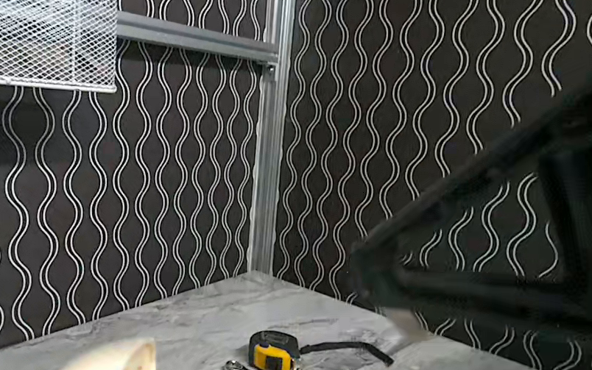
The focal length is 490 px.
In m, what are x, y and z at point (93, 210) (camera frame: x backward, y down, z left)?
(-0.713, 0.035, 0.309)

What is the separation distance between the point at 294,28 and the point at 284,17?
28 mm

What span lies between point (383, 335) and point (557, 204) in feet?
2.18

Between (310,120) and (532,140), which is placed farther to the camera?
(310,120)

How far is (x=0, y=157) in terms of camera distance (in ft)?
1.94

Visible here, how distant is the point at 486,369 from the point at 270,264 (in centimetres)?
48.2

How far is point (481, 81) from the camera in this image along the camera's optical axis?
2.575 feet

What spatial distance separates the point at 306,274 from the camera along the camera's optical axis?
101.0 cm

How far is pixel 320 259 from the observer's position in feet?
3.24

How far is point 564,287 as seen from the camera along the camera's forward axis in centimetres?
13.5

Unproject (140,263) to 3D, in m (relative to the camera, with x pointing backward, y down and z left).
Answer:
(-0.796, 0.124, 0.265)

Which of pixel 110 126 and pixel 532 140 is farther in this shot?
pixel 110 126

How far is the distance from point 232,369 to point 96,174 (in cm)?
34.2

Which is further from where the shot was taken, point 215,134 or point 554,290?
point 215,134

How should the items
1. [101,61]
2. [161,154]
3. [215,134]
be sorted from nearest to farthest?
[101,61] < [161,154] < [215,134]

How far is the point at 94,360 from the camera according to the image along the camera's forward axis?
0.07 meters

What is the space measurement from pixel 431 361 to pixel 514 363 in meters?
0.12

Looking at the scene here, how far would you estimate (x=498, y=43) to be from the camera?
770 mm

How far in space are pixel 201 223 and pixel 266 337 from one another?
1.109 ft

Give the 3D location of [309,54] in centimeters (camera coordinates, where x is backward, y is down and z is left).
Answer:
(-98.4, -22.7, -1.7)

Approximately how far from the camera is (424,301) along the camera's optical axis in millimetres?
147

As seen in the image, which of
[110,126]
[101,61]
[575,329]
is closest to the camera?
[575,329]

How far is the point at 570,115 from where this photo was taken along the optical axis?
0.13 meters
